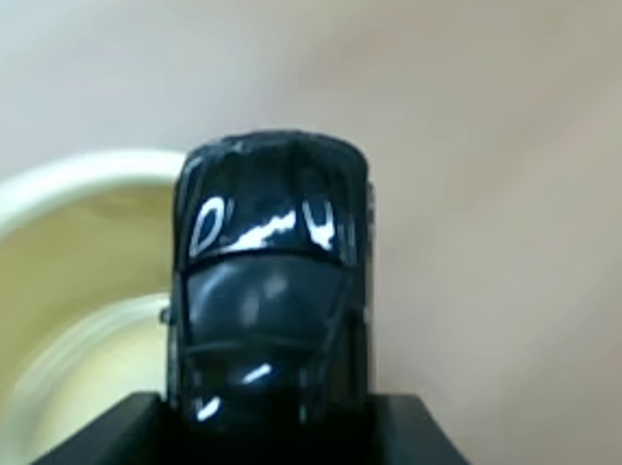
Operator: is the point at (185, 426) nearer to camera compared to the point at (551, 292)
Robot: Yep
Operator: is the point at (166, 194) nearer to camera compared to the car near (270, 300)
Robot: Nope
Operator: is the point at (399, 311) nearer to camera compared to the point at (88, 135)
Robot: Yep
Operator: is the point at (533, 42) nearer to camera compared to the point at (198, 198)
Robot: Nope
